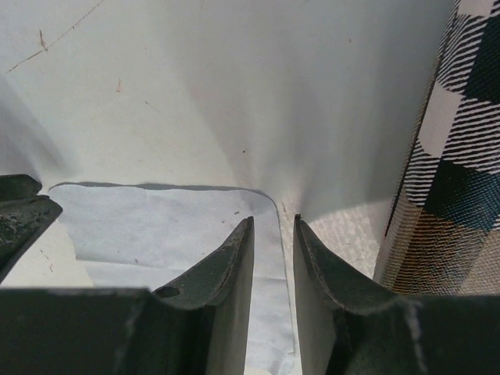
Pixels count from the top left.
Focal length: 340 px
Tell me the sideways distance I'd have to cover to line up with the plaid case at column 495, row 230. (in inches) Something like 2.4 in right.
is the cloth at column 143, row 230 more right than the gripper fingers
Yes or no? no
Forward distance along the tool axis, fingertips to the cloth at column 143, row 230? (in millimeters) Approx. 17 mm.
